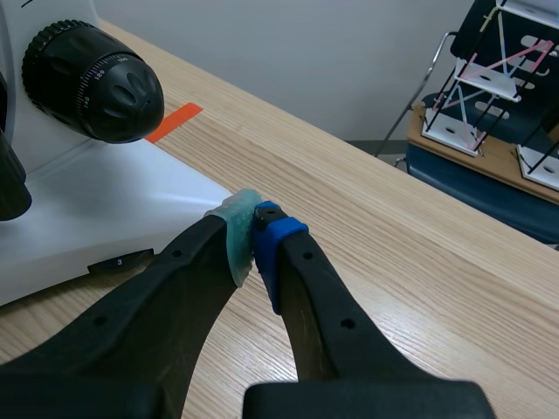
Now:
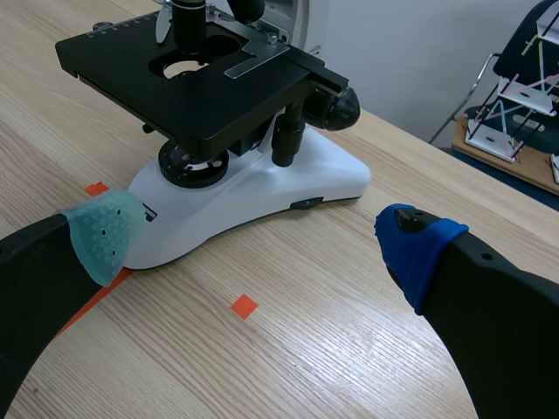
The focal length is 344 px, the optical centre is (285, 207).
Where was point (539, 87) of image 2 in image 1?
[500, 69]
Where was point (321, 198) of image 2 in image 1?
[150, 251]
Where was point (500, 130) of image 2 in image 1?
[461, 119]
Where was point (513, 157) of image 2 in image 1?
[475, 150]
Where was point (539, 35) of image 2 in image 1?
[498, 6]
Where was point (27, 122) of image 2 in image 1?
out of view
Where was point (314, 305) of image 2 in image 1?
out of view
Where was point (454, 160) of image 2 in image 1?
[386, 167]
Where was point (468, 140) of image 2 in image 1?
[425, 132]
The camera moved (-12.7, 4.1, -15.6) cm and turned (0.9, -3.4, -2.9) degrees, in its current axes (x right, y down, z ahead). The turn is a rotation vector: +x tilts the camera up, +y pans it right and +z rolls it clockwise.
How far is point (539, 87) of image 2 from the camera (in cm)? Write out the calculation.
Match in image 1: (500, 69)
Lens distortion: small
With the camera's turn undone = (500, 69) rotated by (-0.9, 3.4, 2.9) degrees = (535, 82)
Shift in y = 82 − 87 = -5 px, too small to triangulate
Depth by eye ≈ 96.9 cm
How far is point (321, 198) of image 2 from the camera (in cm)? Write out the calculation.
Match in image 1: (150, 251)
Lens distortion: small
With the camera's turn undone = (150, 251) rotated by (-0.9, 3.4, 2.9) degrees = (171, 249)
Shift in x = 171 − 321 = -150 px
Pixels from centre = 171 − 285 = -114 px
Depth = (focal length × move right − pixels from centre × move ahead) ÷ shift = (344 × (-12.7) − (-114) × (-15.6)) ÷ (-150) = (-4368.8 − 1778.4) ÷ (-150) = -6147.2 ÷ (-150) = 41.0 cm
